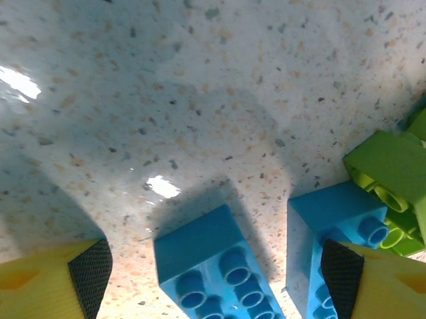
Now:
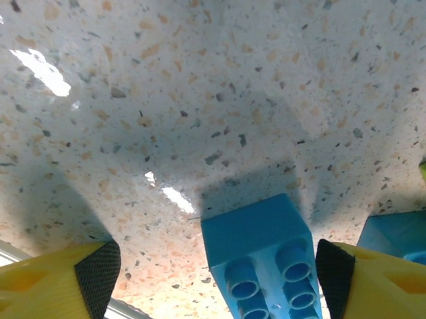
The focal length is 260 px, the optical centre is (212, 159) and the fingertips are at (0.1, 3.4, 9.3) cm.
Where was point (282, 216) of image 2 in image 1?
[222, 227]
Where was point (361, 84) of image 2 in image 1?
[271, 101]
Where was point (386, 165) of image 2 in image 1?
[313, 165]
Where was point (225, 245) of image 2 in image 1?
[173, 261]
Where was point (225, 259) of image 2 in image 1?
[173, 274]
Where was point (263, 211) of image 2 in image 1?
[206, 224]
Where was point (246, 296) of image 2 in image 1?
[196, 305]
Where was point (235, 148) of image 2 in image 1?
[168, 172]
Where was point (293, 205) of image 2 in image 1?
[233, 214]
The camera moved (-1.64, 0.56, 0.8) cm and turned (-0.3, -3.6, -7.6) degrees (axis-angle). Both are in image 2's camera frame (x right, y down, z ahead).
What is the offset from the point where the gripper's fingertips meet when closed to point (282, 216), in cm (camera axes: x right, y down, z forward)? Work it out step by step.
In image 1: (222, 227)
Lens distortion: small
Corrected for the turn = (222, 227) rotated by (0.3, 3.6, 7.6) degrees = (229, 228)
Disparity in x = 229 − 282 = -53 px
Pixels from centre = 229 − 212 = 17 px
Depth = (focal length × move right − pixels from centre × move ahead) ÷ disparity = (260 × (-1.64) − 17 × 0.8) ÷ (-53) = (-426.4 − 13.6) ÷ (-53) = -440 ÷ (-53) = 8.3 cm
Right of the camera = (x − centre x) × depth ÷ focal length = (282 − 212) × 8.3 ÷ 260 = 2.2 cm
Down from the camera = (y − centre y) × depth ÷ focal length = (216 − 159) × 8.3 ÷ 260 = 1.8 cm
Offset = (right, down, depth) − fingertips = (2.2, 1.8, 8.3) − (0.1, 3.4, 9.3) = (2.1, -1.6, -1.0) cm
Would the fingertips close on that exact spot? no
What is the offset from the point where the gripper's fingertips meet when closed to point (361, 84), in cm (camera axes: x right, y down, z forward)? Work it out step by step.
In image 1: (271, 101)
Lens distortion: small
Corrected for the turn = (271, 101) rotated by (0.3, 3.6, 7.6) degrees = (296, 108)
Disparity in x = 296 − 361 = -65 px
Pixels from centre = 296 − 212 = 84 px
Depth = (focal length × move right − pixels from centre × move ahead) ÷ disparity = (260 × (-1.64) − 84 × 0.8) ÷ (-65) = (-426.4 − 67.2) ÷ (-65) = -493.6 ÷ (-65) = 7.6 cm
Right of the camera = (x − centre x) × depth ÷ focal length = (361 − 212) × 7.6 ÷ 260 = 4.4 cm
Down from the camera = (y − centre y) × depth ÷ focal length = (84 − 159) × 7.6 ÷ 260 = -2.2 cm
Offset = (right, down, depth) − fingertips = (4.4, -2.2, 7.6) − (0.1, 3.4, 9.3) = (4.3, -5.6, -1.7) cm
Would the fingertips close on that exact spot? no
